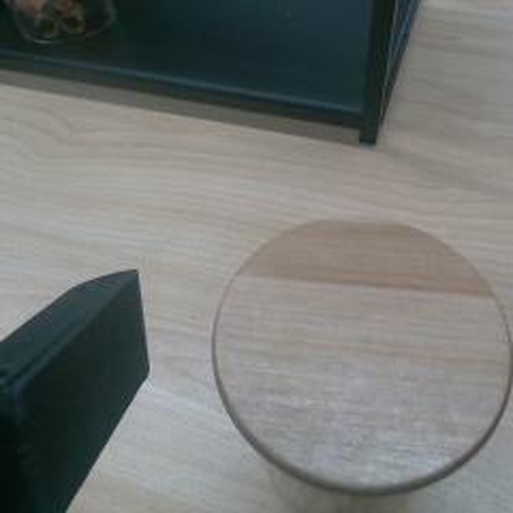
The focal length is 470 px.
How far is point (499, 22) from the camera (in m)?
0.34
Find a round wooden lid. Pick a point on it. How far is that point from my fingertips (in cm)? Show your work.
Where the fingertips would meet: pixel (352, 283), depth ≈ 11.2 cm
Round wooden lid: pixel (362, 345), depth ≈ 10.3 cm
Forward = object depth - fingertip depth = 10.3 - 11.2 = -0.9 cm
Right of the fingertips ≈ 0.1 cm
Down from the fingertips ≈ 1.3 cm
Straight-line distance = √(forward² + right² + down²) = √((-0.9)² + 0.1² + 1.3²) = 1.6 cm
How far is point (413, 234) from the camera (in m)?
0.12
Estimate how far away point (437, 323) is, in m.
0.10
